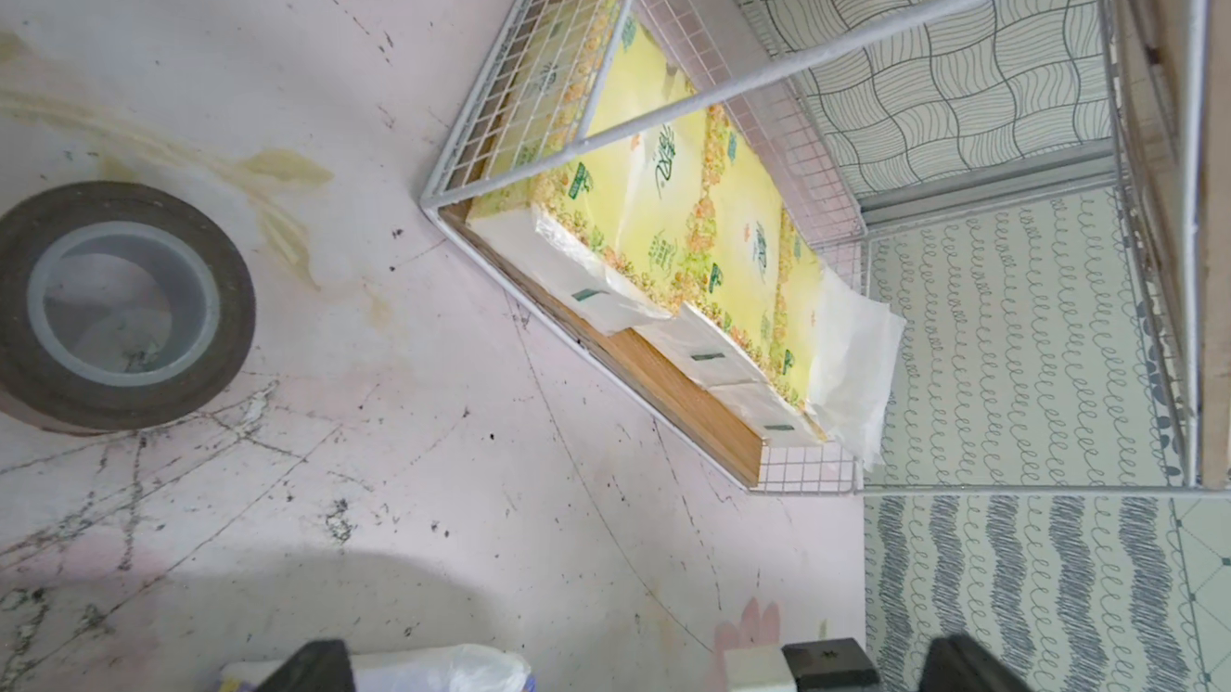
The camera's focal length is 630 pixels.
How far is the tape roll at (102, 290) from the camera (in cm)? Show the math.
True span ≈ 5.6 cm
Edges: (100, 182), (100, 431)
Apparent span = 431 − 182 = 249 px
Depth = focal length × true span / apparent span = 630 × 5.6 / 249 = 14.2 cm
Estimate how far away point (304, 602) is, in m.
0.200
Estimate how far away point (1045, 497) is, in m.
0.635
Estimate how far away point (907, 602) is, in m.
0.678
